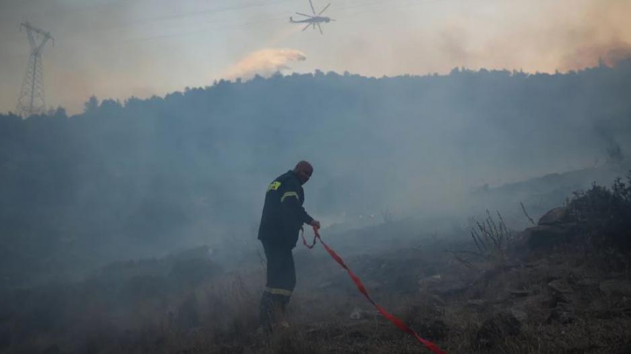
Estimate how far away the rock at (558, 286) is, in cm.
407.0
